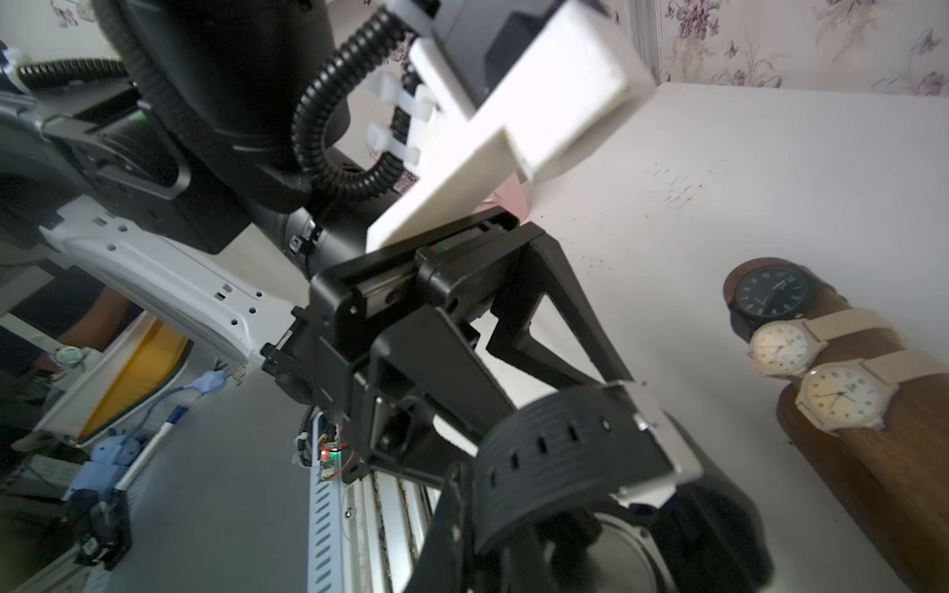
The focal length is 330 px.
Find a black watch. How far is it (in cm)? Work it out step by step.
Position in the image: (776, 291)
Edge pixels: (759, 267), (786, 319)
Span in the image = sqrt((786 - 759)^2 + (319 - 267)^2) = 59 px
Physical span: about 3.9 cm
Distance from the camera = focal length * physical span / span in the image = 330 * 3.9 / 59 = 21.8 cm
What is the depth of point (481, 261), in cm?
12.2
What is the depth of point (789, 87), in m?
0.52
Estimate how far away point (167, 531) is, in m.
0.47
